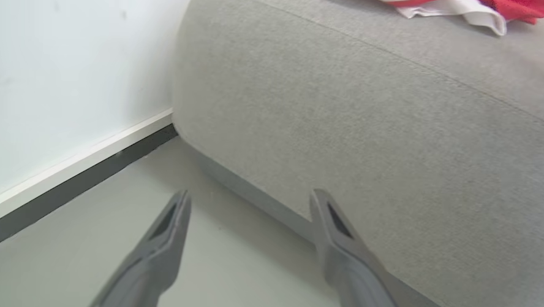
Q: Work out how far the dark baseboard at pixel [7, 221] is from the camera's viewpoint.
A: 354 millimetres
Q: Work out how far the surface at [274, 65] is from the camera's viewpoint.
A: 336 millimetres
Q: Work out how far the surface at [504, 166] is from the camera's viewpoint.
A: 262 millimetres
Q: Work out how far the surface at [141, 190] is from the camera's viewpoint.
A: 480 millimetres
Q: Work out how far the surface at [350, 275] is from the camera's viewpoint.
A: 80 millimetres
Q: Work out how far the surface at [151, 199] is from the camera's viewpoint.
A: 472 millimetres
